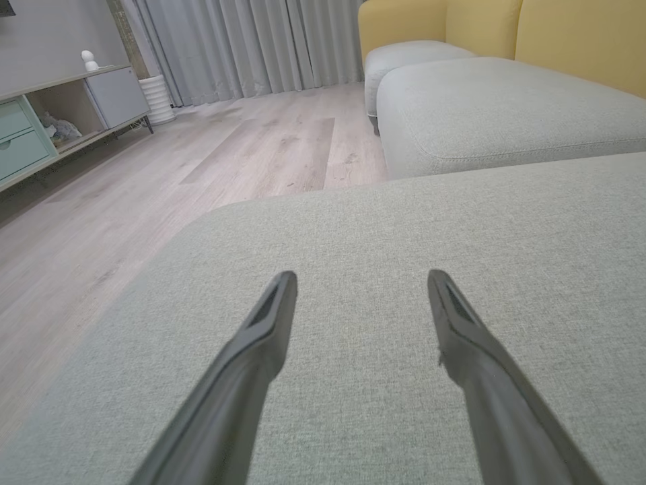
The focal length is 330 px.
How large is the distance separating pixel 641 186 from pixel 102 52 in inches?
135.17

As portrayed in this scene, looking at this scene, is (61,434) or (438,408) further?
(61,434)

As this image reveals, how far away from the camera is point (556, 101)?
2.088 ft

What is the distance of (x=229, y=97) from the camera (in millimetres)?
3584

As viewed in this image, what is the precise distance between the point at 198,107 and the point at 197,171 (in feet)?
6.716

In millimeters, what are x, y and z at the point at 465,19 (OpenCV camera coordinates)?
(851, -1336, 1905)

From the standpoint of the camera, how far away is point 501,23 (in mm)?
1427

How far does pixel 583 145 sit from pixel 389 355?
572 mm

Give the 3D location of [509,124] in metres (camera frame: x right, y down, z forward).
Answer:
(0.349, -0.222, 0.589)

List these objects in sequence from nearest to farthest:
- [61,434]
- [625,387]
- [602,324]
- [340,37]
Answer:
[625,387] < [602,324] < [61,434] < [340,37]

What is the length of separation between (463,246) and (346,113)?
2.245m

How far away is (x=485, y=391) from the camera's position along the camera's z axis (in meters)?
0.064

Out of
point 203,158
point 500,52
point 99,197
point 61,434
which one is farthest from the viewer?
point 203,158

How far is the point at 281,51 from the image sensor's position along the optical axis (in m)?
3.334

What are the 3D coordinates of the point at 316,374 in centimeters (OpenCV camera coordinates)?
(-0.4, 8.3, 20.5)

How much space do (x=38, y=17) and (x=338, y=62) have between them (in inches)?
90.06

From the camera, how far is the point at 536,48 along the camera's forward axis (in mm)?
1173

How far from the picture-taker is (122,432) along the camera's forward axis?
0.681 feet

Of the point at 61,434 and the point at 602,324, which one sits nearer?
the point at 602,324

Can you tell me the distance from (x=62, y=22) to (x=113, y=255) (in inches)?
86.57

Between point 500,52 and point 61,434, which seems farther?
point 500,52

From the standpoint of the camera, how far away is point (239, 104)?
329.4cm

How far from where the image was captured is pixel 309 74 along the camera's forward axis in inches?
134.70
